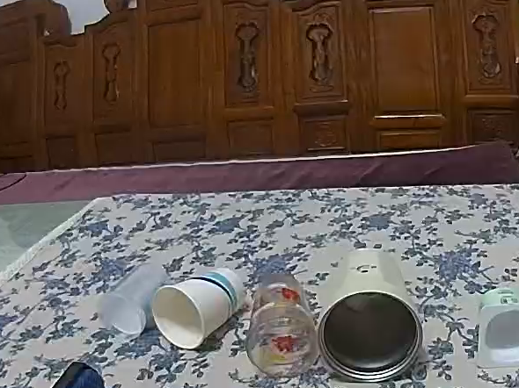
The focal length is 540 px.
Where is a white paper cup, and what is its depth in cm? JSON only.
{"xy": [187, 311], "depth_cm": 52.7}
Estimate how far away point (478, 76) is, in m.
1.47
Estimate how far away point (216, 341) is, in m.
0.55
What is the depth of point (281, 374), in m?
0.49
